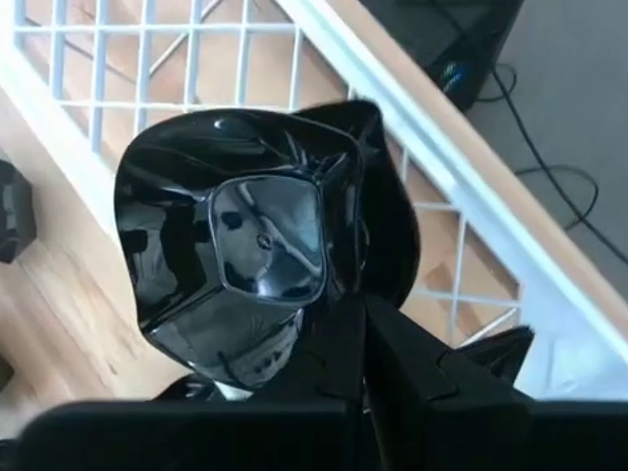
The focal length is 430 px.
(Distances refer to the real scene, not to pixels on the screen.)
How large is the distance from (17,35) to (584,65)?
115.8cm

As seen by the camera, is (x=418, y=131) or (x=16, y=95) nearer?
(x=418, y=131)

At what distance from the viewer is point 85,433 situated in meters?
0.04

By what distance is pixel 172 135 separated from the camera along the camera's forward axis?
0.405ft

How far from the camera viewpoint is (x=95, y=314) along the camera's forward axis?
0.38 meters

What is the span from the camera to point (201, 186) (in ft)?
0.41

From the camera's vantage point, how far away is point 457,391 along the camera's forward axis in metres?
0.06

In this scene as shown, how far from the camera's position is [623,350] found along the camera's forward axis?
0.498 ft

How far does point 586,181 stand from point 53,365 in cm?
111.3

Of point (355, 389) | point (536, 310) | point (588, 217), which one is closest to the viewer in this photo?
point (355, 389)

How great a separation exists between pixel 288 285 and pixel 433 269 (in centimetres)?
21.4

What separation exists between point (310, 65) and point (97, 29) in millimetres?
161

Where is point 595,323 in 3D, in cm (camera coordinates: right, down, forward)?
(10.2, 3.2, 15.4)

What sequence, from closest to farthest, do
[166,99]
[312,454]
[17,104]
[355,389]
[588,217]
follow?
[312,454] < [355,389] < [17,104] < [166,99] < [588,217]

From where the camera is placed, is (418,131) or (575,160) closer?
(418,131)

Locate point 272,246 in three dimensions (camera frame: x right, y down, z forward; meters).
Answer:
(-0.012, 0.003, 0.122)

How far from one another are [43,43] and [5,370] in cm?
32.4

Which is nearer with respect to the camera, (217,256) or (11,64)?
(217,256)

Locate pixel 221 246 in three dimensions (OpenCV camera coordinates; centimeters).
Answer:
(-2.7, 0.3, 12.6)

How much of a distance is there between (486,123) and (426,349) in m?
1.10

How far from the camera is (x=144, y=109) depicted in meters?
0.20

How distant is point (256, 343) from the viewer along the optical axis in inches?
4.93

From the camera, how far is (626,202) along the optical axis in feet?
3.29
